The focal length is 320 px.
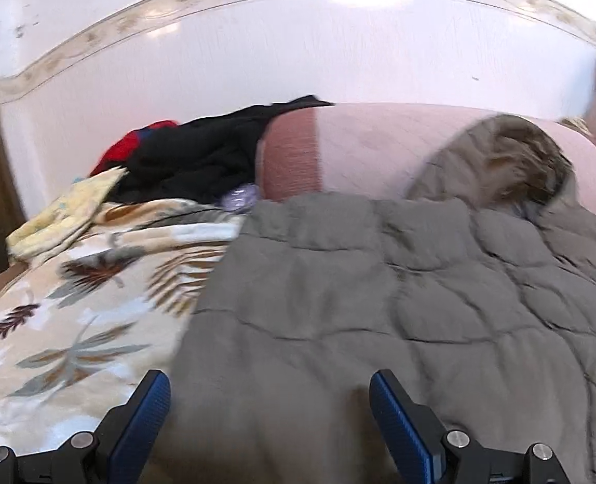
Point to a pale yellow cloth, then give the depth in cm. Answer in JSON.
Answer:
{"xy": [65, 217], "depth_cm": 53.3}

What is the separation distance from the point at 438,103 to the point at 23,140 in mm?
1238

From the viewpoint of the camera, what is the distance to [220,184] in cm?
56.2

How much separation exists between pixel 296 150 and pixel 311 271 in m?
0.329

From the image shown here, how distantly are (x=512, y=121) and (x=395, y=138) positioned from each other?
19.0 cm

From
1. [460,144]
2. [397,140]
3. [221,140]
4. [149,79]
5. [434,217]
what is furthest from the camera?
[149,79]

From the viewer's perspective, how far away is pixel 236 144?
0.587 m

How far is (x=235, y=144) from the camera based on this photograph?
0.588m

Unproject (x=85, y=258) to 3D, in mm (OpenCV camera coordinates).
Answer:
(-328, 15, 416)

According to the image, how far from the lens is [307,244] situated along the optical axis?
0.803 feet

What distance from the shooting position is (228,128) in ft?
1.992

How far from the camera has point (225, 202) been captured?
0.545 metres

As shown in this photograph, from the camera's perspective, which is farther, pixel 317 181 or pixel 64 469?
pixel 317 181

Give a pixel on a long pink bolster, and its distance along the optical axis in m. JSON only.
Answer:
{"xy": [377, 144], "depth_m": 0.469}

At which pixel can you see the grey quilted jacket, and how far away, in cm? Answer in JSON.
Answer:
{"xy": [377, 294], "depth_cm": 19.2}

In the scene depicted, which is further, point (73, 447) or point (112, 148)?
point (112, 148)

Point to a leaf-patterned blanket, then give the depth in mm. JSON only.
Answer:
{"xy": [29, 346], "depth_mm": 269}

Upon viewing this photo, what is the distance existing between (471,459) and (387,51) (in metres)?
0.784

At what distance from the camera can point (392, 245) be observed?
0.790 ft

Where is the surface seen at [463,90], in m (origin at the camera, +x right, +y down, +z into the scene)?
(0.409, -0.386, 0.644)

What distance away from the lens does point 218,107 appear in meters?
0.714
